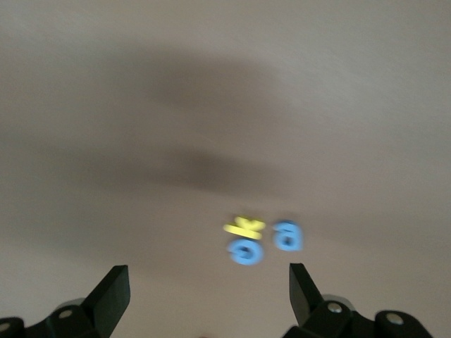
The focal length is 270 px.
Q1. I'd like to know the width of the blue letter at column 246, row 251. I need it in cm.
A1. 3.5 centimeters.

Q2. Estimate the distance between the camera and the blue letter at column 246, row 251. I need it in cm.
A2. 29.8 centimeters.

